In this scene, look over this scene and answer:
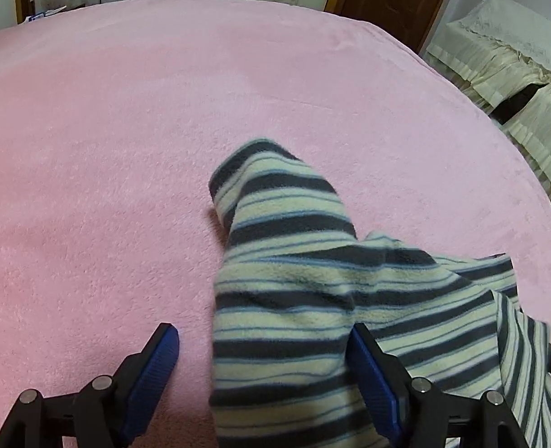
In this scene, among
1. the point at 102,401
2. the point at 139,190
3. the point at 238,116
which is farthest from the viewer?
the point at 238,116

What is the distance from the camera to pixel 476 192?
26.0 centimetres

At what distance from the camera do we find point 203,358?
0.111 meters

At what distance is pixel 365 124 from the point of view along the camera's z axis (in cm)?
27.9

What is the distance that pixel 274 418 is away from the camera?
0.256ft

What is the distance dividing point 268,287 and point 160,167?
130 mm

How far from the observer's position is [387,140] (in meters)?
0.269

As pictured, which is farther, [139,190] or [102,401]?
[139,190]

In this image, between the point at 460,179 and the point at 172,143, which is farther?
the point at 460,179

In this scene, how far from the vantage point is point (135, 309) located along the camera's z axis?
0.117 metres

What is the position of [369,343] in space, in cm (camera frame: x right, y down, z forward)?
(3.5, 4.3, 9.1)

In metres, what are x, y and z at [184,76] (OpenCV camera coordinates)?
(-0.103, -0.178, 0.283)

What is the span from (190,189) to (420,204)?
0.183 metres

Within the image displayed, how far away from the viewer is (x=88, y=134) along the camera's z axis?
0.196 meters

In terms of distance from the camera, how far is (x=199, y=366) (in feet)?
0.357

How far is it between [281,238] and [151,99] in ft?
0.729

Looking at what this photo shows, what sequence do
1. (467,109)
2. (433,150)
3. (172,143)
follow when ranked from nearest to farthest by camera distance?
(172,143), (433,150), (467,109)

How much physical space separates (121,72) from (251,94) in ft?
0.600

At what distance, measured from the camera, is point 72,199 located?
0.501ft

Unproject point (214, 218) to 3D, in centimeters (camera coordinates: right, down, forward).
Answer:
(-3.6, -0.4, 16.1)

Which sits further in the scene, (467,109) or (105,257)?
(467,109)

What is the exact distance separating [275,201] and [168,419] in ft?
0.350

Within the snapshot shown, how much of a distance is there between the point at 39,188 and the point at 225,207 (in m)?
0.156
